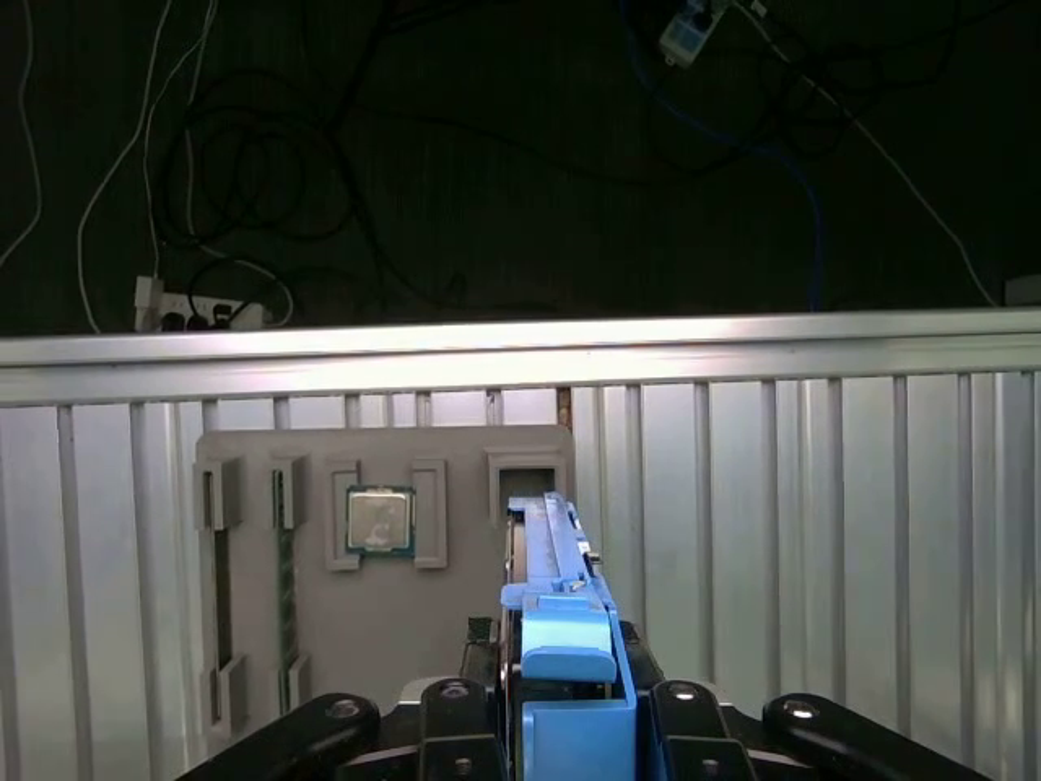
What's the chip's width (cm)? 3.7
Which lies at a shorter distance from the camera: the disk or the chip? disk
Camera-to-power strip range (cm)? 116.4
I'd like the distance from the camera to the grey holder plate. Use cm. 35.9
